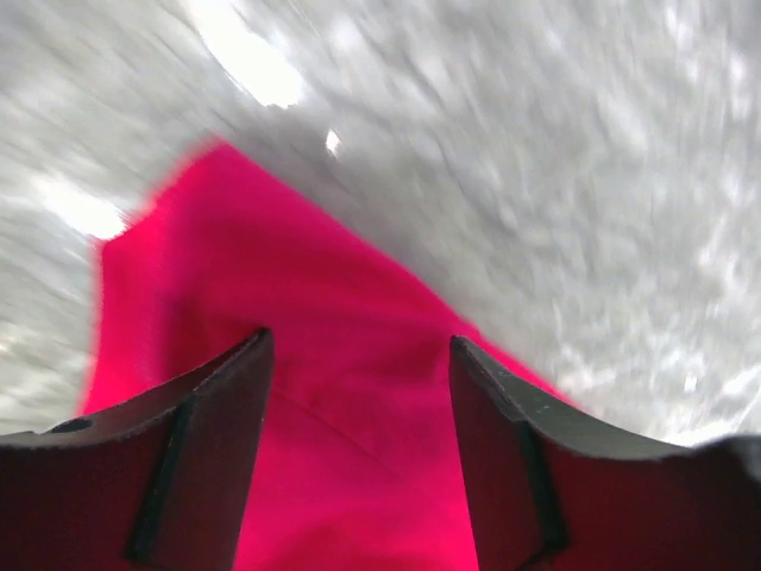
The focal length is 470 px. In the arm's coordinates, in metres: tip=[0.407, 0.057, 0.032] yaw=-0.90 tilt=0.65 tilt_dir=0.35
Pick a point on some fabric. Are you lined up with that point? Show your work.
Fabric: pixel (358, 488)
Going straight down, the gripper lands at: (352, 329)
Offset right in the image: about 0.001 m
Offset up in the image: about -0.067 m
Image right, in the arm's axes = (cos(yaw), sin(yaw)) = (cos(-0.90), sin(-0.90)) = (0.622, -0.783)
Image up, in the arm's axes = (-sin(yaw), cos(yaw)) = (0.783, 0.622)
Move = offset right * image right + offset up * image up = 0.001 * (0.622, -0.783) + (-0.067) * (0.783, 0.622) = (-0.052, -0.042) m
New position = tip + move = (0.407, 0.057) + (-0.052, -0.042) = (0.355, 0.015) m
Distance to move = sqrt((-0.052)^2 + (-0.042)^2) = 0.067 m
Lined up (within 0.02 m)? 0.067 >= 0.02, so no
